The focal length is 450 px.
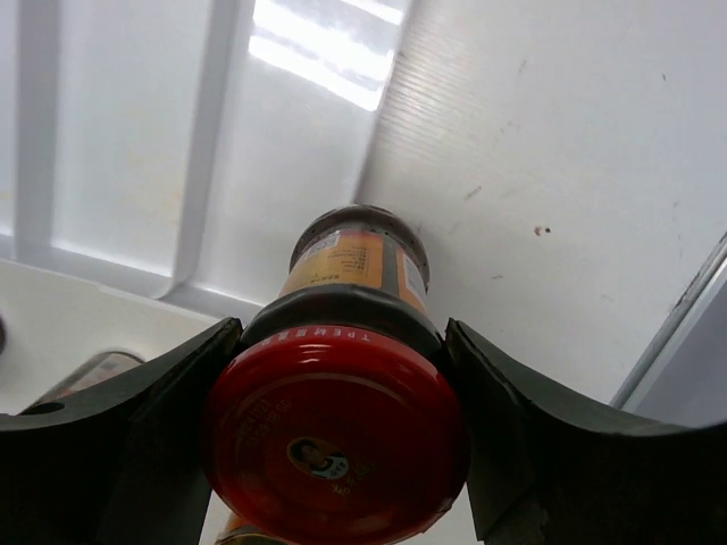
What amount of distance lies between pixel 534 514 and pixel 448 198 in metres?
0.235

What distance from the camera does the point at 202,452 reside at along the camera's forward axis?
10.5 cm

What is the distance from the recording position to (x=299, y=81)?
268 millimetres

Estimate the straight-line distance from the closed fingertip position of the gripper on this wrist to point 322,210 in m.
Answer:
0.157

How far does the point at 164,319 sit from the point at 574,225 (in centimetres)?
29.3

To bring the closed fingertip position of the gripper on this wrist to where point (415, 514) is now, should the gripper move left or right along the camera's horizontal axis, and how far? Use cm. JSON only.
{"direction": "right", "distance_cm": 1.9}

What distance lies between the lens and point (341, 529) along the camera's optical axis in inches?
4.35

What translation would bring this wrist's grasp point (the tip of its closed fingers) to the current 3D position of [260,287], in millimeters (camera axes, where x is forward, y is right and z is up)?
(161, -66, 11)

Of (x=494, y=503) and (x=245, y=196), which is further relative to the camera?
(x=245, y=196)

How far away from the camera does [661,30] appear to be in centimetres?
25.5

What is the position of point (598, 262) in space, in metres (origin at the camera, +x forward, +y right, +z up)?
(0.299, 0.158, 0.011)

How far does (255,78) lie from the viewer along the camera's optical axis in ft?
0.881

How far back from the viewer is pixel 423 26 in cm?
25.8

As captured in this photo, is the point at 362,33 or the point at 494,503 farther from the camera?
the point at 362,33

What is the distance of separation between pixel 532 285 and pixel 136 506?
278mm

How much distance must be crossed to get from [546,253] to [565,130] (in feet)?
0.260

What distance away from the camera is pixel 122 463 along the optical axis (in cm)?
7.3

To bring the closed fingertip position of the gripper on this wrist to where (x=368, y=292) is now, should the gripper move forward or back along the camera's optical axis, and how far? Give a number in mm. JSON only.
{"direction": "back", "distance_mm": 30}

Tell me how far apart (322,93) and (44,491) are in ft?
0.836

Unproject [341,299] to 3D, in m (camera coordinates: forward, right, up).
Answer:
(0.115, -0.006, -0.005)

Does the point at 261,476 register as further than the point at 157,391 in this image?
Yes

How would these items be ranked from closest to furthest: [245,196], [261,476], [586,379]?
[261,476], [245,196], [586,379]

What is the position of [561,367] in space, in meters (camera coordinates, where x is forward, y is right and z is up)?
(0.324, 0.145, -0.064)

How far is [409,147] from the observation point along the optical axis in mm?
280

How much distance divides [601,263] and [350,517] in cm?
26.0

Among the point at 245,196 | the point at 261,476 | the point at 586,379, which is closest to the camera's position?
the point at 261,476

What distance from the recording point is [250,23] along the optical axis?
259 millimetres
